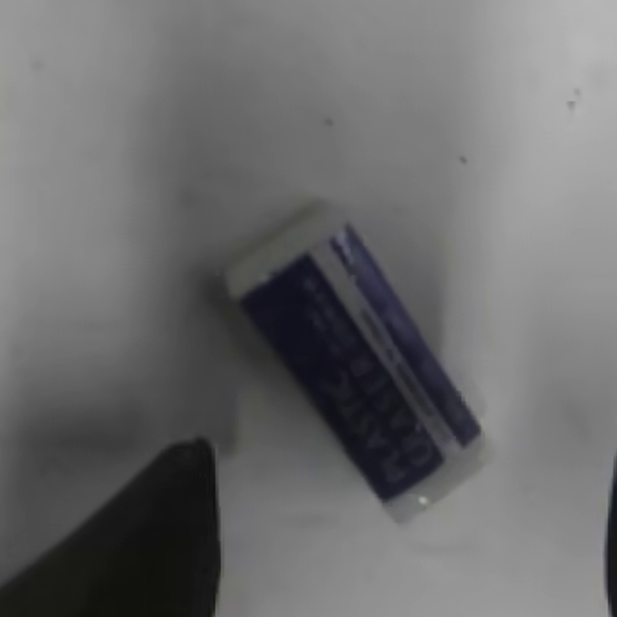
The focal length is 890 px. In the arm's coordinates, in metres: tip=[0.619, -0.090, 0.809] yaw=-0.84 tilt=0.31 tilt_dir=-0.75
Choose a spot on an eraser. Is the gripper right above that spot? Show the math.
Eraser: pixel (359, 360)
Spot straight below the gripper: (371, 454)
Error right in the picture: about -0.002 m
Error up in the picture: about 0.016 m
Picture right, in the arm's axes = (cos(yaw), sin(yaw)) = (cos(-0.84), sin(-0.84)) = (0.667, -0.745)
Picture up, in the arm's axes = (-sin(yaw), cos(yaw)) = (0.745, 0.667)
Move = error right * picture right + error up * picture up = -0.002 * (0.667, -0.745) + 0.016 * (0.745, 0.667) = (0.011, 0.012) m
New position = tip + move = (0.619, -0.090) + (0.011, 0.012) = (0.630, -0.078) m
Distance to move = sqrt(0.011^2 + 0.012^2) = 0.016 m
Lined up (within 0.02 m)? 0.016 < 0.02, so yes
